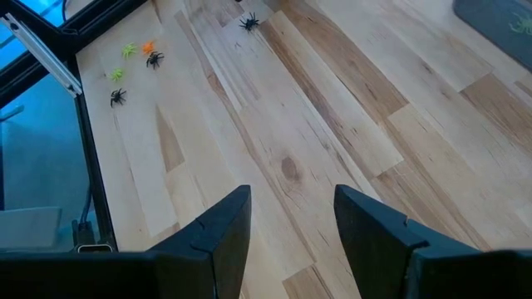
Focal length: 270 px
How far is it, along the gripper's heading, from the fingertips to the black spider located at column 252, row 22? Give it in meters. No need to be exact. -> Looks like 0.36 meters.
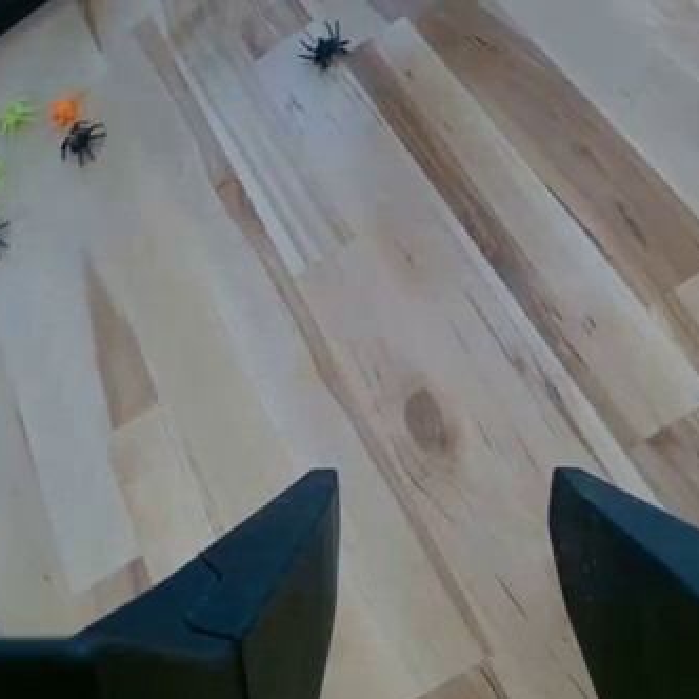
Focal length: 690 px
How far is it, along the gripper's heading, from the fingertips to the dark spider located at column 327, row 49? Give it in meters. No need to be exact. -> Looks like 0.36 meters.
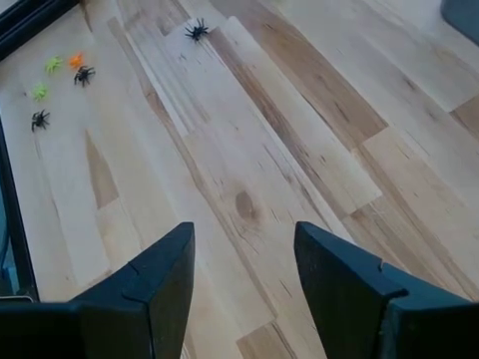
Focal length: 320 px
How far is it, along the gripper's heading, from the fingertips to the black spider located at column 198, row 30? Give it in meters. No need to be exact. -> Looks like 0.36 meters.
